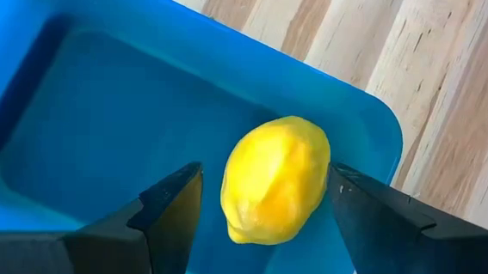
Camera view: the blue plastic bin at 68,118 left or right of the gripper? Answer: For the blue plastic bin at 68,118, it's left.
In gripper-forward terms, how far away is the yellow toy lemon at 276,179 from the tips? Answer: About 0.006m.
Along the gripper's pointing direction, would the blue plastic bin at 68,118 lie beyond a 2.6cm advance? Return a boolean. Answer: true
